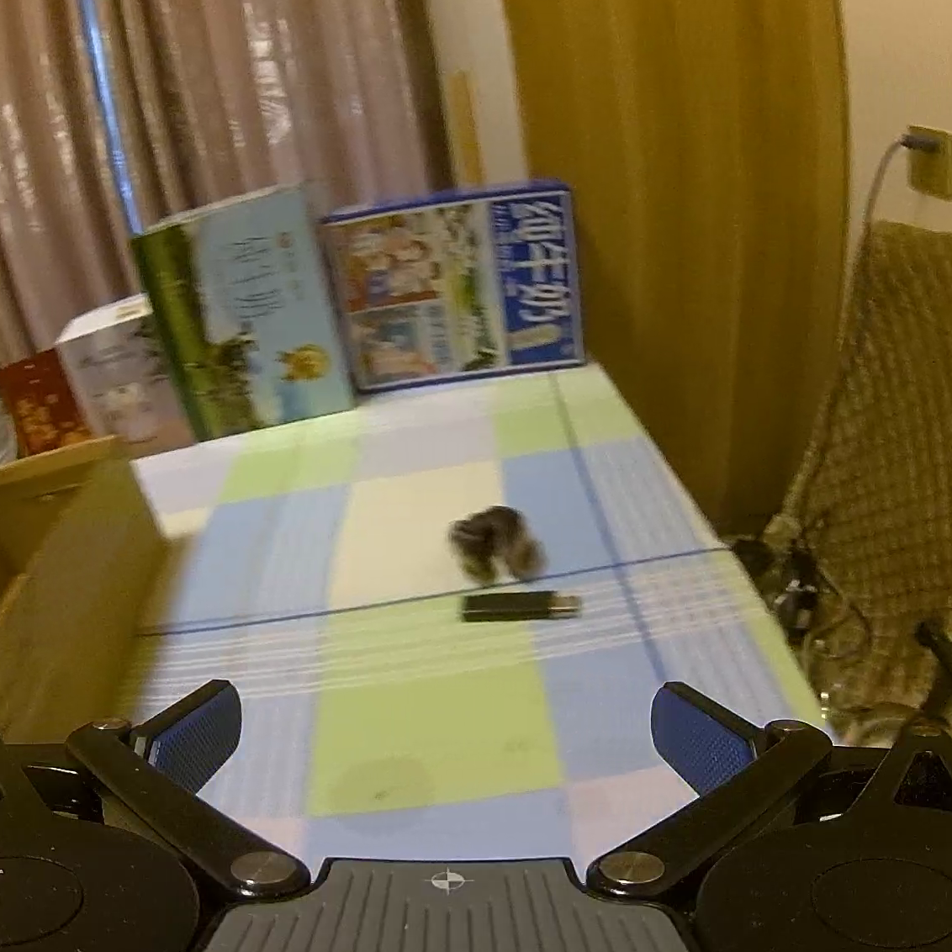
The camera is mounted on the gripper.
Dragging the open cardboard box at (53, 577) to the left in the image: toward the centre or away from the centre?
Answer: away from the centre
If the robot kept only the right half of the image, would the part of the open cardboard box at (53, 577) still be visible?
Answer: no
